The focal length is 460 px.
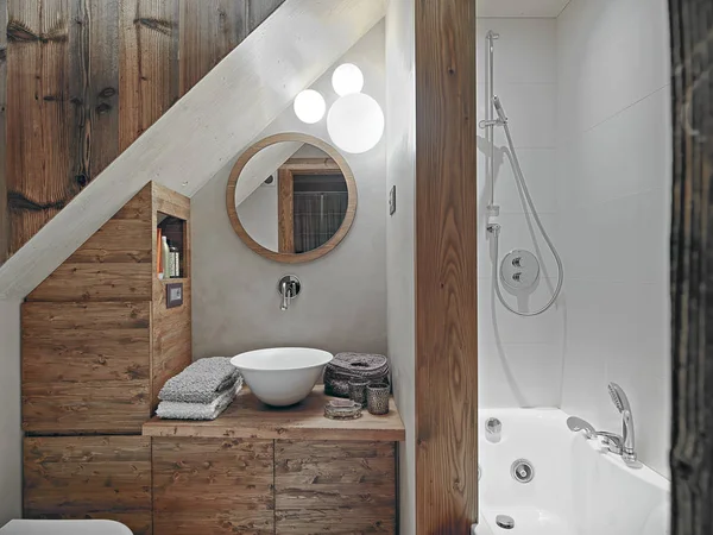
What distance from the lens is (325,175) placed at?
2.38 meters

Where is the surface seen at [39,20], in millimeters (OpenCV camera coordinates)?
(-975, -759, 1427)

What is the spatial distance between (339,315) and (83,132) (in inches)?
54.8

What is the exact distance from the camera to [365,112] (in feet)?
7.22

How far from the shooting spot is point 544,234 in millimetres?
2141

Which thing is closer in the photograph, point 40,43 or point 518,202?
point 40,43

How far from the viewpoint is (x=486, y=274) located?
2.22 metres

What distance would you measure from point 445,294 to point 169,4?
4.05 ft

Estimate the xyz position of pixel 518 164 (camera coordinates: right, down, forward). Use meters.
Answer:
(0.78, -0.49, 2.23)

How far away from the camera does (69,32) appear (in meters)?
1.43

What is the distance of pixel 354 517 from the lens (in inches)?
69.4

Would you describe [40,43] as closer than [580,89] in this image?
Yes

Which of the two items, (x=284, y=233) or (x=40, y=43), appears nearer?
(x=40, y=43)

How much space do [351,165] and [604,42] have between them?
1.21 meters

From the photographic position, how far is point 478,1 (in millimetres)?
2109

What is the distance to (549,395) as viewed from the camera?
2234mm

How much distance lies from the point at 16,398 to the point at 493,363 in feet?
6.61

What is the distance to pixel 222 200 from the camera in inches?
94.6

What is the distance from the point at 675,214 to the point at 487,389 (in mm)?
2165

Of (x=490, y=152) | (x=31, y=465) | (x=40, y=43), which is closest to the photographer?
(x=40, y=43)

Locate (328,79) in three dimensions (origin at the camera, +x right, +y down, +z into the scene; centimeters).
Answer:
(-14, -97, 238)

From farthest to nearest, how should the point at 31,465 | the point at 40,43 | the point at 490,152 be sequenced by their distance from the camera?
the point at 490,152 > the point at 31,465 > the point at 40,43

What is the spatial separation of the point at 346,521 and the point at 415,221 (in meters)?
1.21
